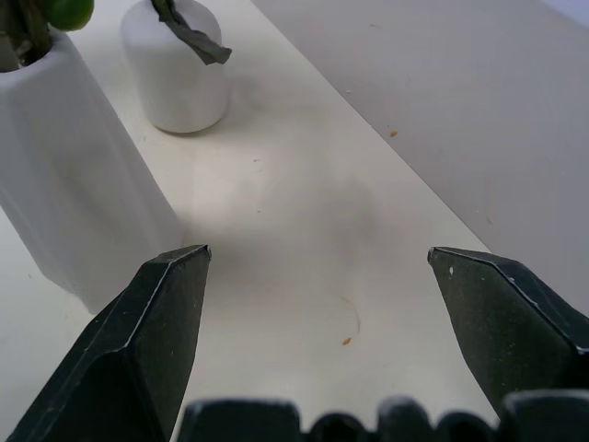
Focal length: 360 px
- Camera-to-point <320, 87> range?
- 36.0 cm.
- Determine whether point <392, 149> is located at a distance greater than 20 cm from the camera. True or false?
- True.
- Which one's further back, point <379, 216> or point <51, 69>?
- Point <379, 216>.
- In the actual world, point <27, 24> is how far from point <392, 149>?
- 27.0 cm.
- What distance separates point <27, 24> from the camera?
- 11.4 cm.
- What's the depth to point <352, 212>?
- 27.3 cm.
